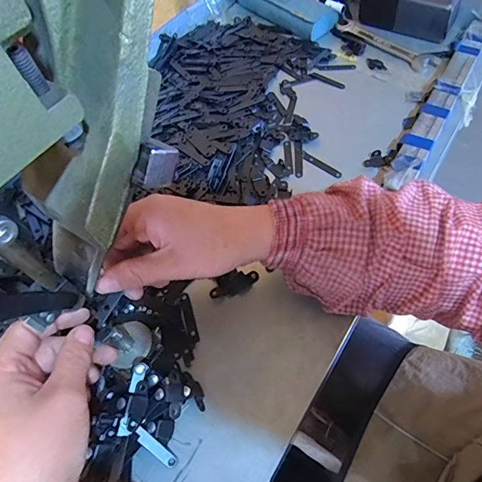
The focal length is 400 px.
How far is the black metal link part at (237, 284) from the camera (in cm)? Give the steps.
Opposite edges: (210, 291), (259, 277)
Physical size ≈ 4.8 cm
Size in pixels = √((259 - 210)² + (291 - 277)²) = 51 px
Depth = focal length × physical size / size in pixels = 400 × 4.8 / 51 = 37.6 cm
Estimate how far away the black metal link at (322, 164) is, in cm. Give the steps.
Opposite edges: (303, 154), (341, 177)
Physical size ≈ 5.0 cm
Size in pixels = √((341 - 303)² + (177 - 154)²) = 44 px
Depth = focal length × physical size / size in pixels = 400 × 5.0 / 44 = 45.5 cm
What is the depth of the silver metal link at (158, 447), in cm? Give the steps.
Opposite edges: (135, 430), (175, 464)
Physical size ≈ 3.9 cm
Size in pixels = √((175 - 135)² + (464 - 430)²) = 52 px
Depth = focal length × physical size / size in pixels = 400 × 3.9 / 52 = 30.0 cm
